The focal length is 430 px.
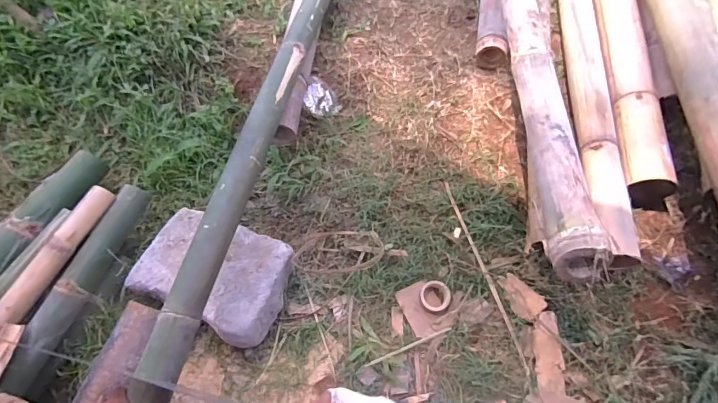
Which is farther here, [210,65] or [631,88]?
[210,65]

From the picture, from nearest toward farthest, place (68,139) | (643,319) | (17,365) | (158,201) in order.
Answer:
(17,365)
(643,319)
(158,201)
(68,139)

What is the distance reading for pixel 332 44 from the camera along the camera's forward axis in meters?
1.020

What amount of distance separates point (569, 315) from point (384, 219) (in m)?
0.380

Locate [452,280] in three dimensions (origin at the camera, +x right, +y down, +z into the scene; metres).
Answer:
(0.178, 0.150, 0.812)

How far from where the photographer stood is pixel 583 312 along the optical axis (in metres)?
0.755

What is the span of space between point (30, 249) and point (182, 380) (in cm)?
35.8

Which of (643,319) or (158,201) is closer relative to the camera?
(643,319)

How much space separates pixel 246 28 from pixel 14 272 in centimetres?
71.8

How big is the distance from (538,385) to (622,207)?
0.328 m

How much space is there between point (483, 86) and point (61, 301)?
0.900m

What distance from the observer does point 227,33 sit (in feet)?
3.475

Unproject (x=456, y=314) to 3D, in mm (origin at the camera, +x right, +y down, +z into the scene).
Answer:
(180, 208, 784)

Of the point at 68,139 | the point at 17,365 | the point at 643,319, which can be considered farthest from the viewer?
the point at 68,139

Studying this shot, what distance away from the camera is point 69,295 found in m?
0.727

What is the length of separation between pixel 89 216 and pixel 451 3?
3.082ft

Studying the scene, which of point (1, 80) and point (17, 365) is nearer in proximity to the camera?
point (17, 365)

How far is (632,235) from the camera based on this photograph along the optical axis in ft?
2.220

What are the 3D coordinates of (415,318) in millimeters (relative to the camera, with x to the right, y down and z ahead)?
(106, 220, 800)

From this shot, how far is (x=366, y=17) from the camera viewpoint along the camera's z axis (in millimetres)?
1051

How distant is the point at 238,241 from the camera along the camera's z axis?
78.7 cm

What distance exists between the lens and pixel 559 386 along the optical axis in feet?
2.373

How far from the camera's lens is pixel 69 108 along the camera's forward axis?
1041 mm
